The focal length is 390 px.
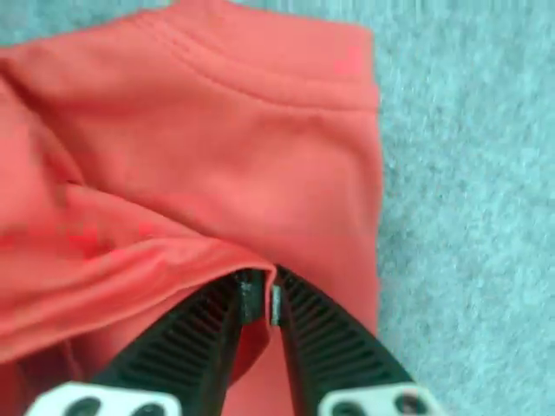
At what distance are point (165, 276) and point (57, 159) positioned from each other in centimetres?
4.8

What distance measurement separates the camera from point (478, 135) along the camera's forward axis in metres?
0.169

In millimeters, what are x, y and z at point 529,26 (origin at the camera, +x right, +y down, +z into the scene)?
(101, -76, 162)

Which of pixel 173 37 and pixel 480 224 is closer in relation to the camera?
pixel 173 37

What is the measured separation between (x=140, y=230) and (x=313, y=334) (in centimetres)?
6.5

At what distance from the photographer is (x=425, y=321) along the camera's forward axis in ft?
0.619

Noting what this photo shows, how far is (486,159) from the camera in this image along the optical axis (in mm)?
174

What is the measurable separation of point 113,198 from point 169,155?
0.022m

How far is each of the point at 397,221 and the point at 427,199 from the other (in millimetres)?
16

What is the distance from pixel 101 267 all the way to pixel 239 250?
0.143 feet

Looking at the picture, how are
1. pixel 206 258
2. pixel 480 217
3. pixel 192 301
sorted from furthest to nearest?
pixel 480 217, pixel 206 258, pixel 192 301

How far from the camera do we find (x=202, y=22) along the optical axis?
0.119 meters

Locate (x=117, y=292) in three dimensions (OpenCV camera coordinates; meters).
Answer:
(-0.054, 0.027, 0.125)

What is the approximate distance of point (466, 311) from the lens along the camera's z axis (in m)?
0.194

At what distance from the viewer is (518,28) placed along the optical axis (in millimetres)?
161

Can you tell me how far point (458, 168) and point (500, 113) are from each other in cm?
3.0

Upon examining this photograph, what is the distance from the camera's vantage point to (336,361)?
0.087m

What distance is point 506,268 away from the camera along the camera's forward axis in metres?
0.194

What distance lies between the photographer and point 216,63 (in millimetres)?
120

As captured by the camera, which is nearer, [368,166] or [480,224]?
[368,166]

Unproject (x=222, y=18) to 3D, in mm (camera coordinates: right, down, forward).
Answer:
(-20, -58, 121)

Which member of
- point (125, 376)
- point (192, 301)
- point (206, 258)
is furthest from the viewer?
point (206, 258)

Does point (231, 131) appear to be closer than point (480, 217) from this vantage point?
Yes
